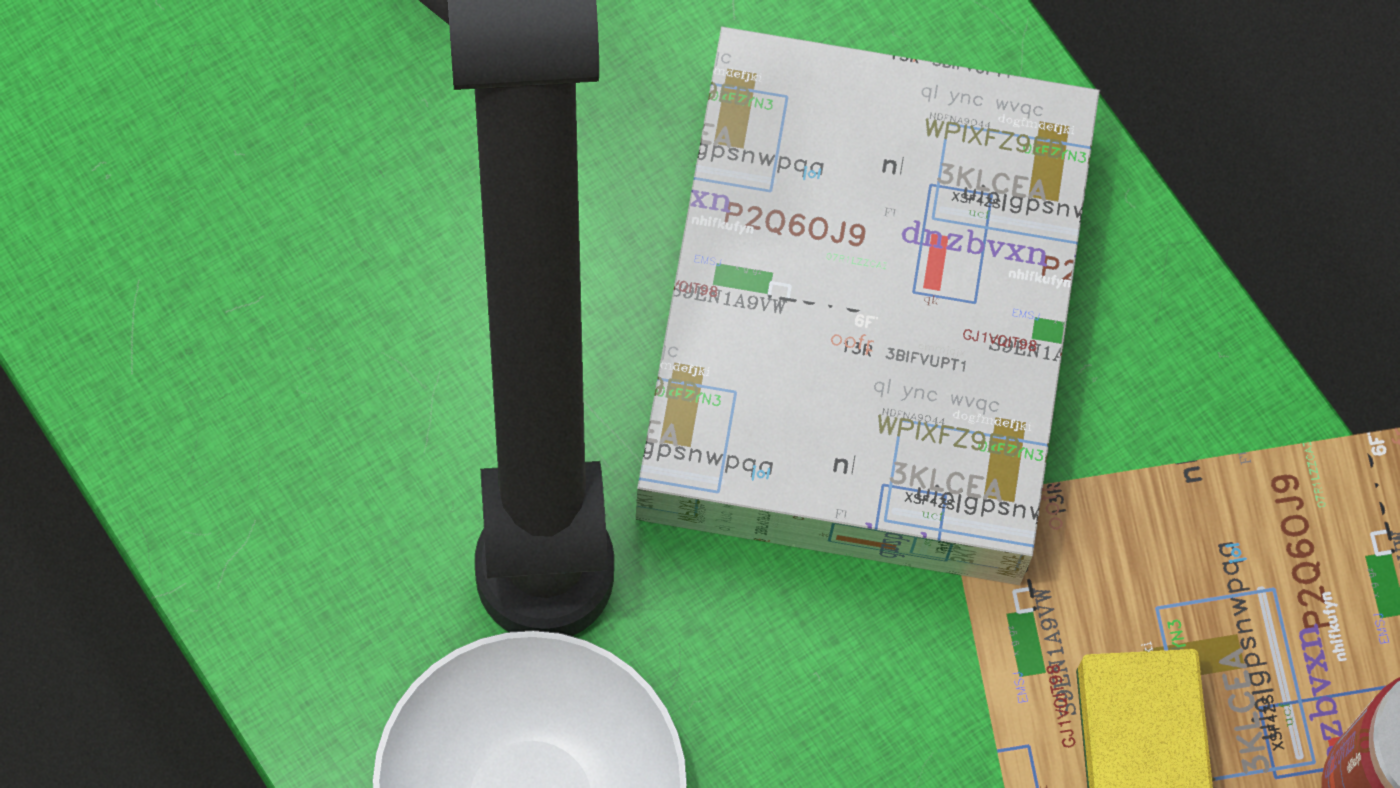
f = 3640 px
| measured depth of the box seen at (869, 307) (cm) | 191 |
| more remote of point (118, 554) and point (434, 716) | point (118, 554) |
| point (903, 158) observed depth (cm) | 194 |
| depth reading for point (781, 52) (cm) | 195 |
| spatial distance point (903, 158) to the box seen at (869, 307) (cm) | 9 |
